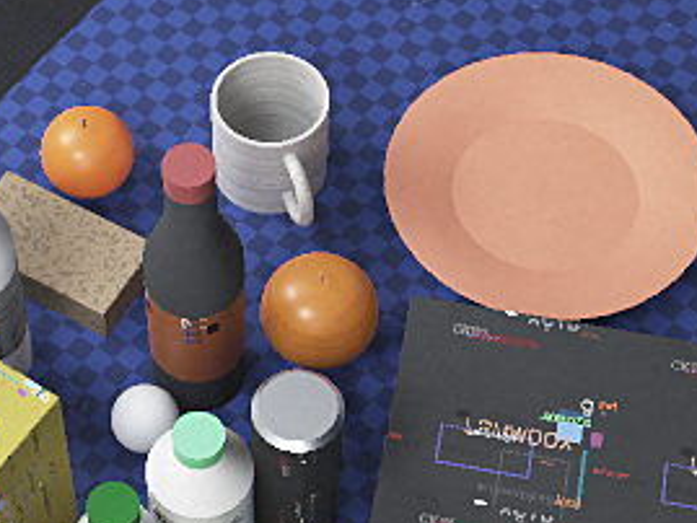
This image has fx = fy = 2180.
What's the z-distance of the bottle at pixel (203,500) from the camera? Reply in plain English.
Looking through the camera, the bottle at pixel (203,500) is about 123 centimetres away.
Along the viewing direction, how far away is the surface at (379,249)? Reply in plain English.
Seen from the camera, the surface at (379,249) lies at a depth of 145 centimetres.
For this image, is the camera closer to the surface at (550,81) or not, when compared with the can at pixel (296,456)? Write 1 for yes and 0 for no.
0
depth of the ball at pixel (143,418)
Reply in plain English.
In this image, the depth of the ball at pixel (143,418) is roughly 133 centimetres.
